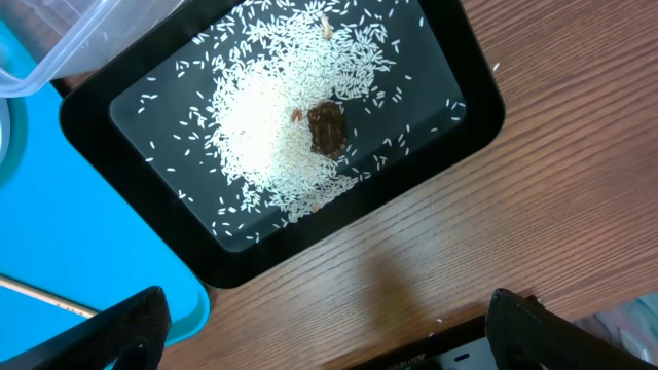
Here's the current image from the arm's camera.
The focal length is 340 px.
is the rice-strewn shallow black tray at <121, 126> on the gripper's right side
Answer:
no
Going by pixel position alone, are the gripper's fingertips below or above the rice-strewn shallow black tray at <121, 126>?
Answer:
Below.
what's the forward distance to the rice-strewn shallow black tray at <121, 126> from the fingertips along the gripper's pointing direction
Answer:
189 mm forward.
